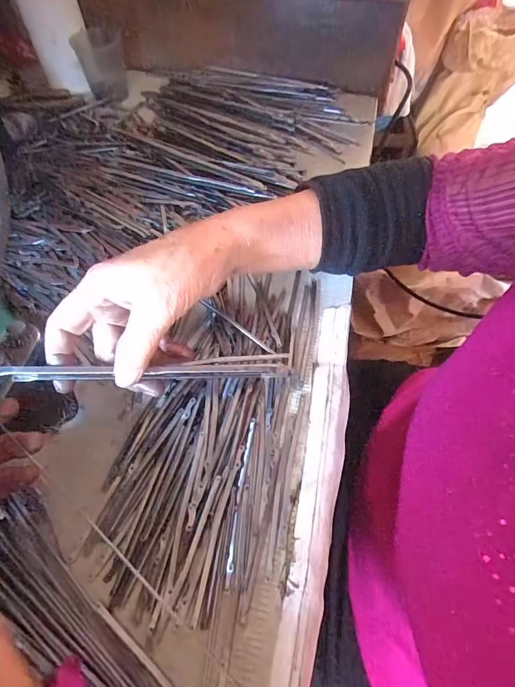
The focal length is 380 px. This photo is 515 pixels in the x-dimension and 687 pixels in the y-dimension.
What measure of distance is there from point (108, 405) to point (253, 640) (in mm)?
167

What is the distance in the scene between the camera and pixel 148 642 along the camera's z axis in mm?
201

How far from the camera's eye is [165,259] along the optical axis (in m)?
0.222

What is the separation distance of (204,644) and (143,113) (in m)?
0.526

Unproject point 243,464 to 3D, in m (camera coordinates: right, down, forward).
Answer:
(-0.009, 0.076, 0.244)

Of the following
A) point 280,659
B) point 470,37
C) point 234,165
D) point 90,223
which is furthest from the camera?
point 470,37

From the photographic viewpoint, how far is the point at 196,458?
24.3 cm

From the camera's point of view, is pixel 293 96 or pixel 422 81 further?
pixel 422 81

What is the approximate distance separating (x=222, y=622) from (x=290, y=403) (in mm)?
132

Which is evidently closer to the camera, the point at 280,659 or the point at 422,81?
the point at 280,659

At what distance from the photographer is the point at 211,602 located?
0.212 m

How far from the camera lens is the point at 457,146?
5.396 ft

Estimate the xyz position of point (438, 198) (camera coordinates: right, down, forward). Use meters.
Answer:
(0.139, -0.112, 0.292)

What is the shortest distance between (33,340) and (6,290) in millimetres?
90

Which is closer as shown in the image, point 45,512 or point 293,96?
point 45,512

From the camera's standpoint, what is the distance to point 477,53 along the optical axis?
1.313 m

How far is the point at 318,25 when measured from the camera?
1.573 ft

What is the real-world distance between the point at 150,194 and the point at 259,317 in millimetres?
173

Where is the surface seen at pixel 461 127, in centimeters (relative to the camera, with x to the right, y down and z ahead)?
(84.3, -89.8, 156.9)

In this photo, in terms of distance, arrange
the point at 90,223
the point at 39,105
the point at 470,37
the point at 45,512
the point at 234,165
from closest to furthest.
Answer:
the point at 45,512 → the point at 90,223 → the point at 234,165 → the point at 39,105 → the point at 470,37

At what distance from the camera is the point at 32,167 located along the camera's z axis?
15.03 inches

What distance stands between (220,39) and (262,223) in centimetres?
39.8

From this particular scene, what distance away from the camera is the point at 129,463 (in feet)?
0.814
